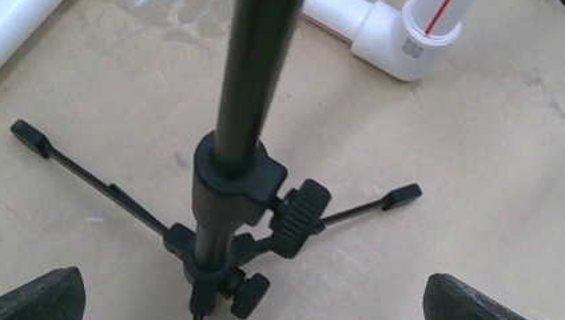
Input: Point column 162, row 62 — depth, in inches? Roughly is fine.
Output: 13 in
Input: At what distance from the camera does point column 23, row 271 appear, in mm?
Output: 273 mm
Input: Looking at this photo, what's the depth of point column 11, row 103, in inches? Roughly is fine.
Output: 12 in
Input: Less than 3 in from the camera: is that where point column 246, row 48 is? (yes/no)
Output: no
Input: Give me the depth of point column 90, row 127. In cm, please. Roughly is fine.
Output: 31 cm
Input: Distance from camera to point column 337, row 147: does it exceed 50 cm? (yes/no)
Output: no
